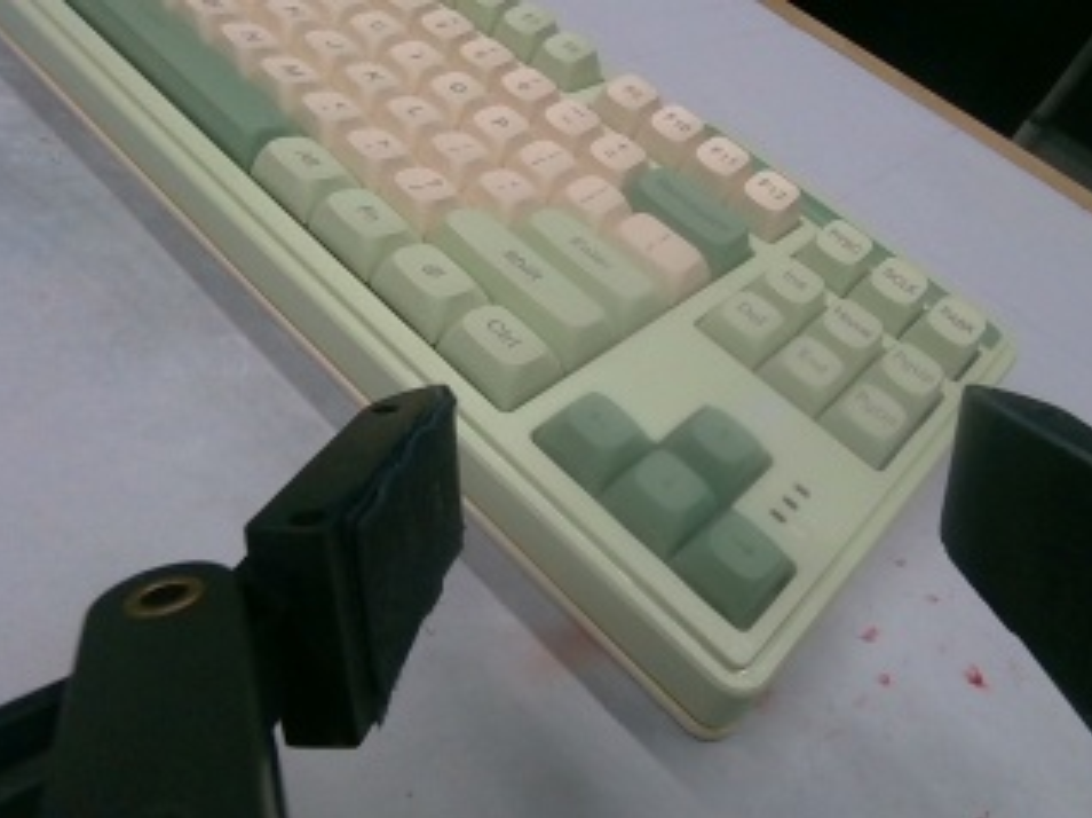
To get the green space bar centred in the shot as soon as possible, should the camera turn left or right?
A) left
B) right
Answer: A) left
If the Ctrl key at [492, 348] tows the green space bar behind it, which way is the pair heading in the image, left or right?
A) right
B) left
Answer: A) right
